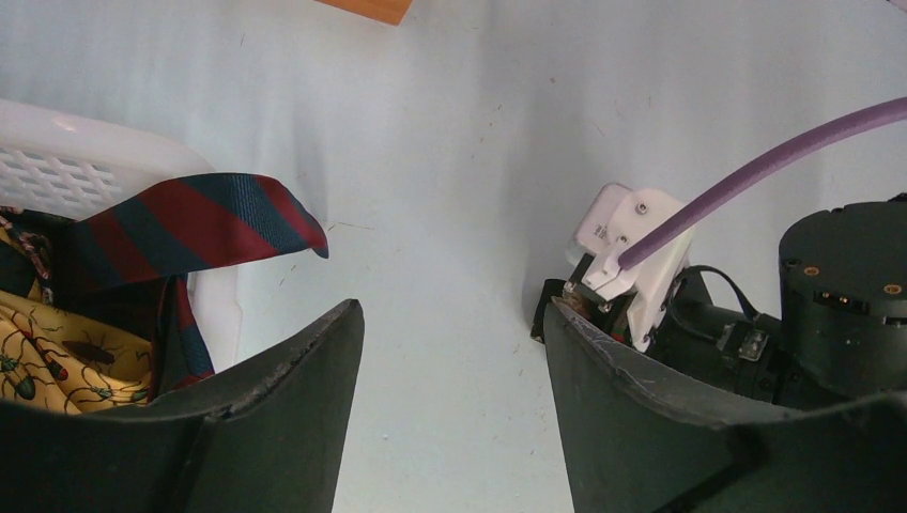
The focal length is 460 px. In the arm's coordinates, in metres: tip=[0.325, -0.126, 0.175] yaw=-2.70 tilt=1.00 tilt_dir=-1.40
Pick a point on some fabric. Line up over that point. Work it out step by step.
Fabric: pixel (92, 339)
Spot straight below the gripper: (352, 300)
Error right in the image ≈ -0.129 m
Error up in the image ≈ -0.016 m
Image right, in the arm's axes = (cos(yaw), sin(yaw)) = (cos(-2.70), sin(-2.70)) = (-0.904, -0.427)
Image up, in the arm's axes = (-sin(yaw), cos(yaw)) = (0.427, -0.904)
Move = error right × image right + error up × image up = -0.129 × (-0.904, -0.427) + (-0.016) × (0.427, -0.904) = (0.110, 0.070) m
New position = tip + move = (0.325, -0.126) + (0.110, 0.070) = (0.435, -0.056) m
Distance to move = √(0.110² + 0.070²) = 0.130 m
Lined up before the move (within 0.02 m)? 0.130 ≥ 0.02, so no
